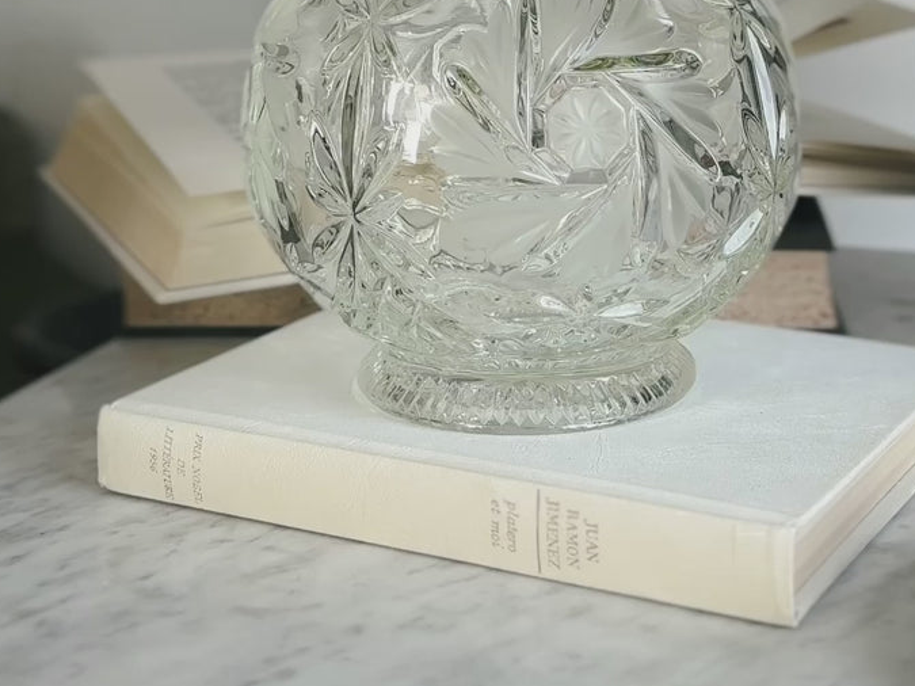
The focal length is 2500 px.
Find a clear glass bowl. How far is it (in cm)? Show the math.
Position in the image: (522, 156)
Edges: (246, 128), (795, 189)
Size in pixels = √((795 - 246)² + (189 - 128)²) = 552 px
Physical size ≈ 13.8 cm
Depth = focal length × physical size / size in pixels = 2500 × 13.8 / 552 = 62.5 cm
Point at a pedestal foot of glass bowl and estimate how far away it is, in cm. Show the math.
Position in the image: (529, 395)
Edges: (369, 397), (689, 387)
Size in pixels = √((689 - 369)² + (397 - 387)²) = 320 px
Physical size ≈ 8.3 cm
Depth = focal length × physical size / size in pixels = 2500 × 8.3 / 320 = 64.8 cm
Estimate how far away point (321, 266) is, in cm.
64.0
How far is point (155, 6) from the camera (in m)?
1.105
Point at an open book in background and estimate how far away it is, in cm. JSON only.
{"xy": [221, 248], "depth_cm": 79.4}
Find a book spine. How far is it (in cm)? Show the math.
Position in the image: (457, 514)
Edges: (99, 444), (793, 584)
Size in pixels = √((793 - 99)² + (584 - 444)²) = 708 px
Physical size ≈ 17.4 cm
Depth = focal length × physical size / size in pixels = 2500 × 17.4 / 708 = 61.4 cm
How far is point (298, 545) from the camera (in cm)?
62.9
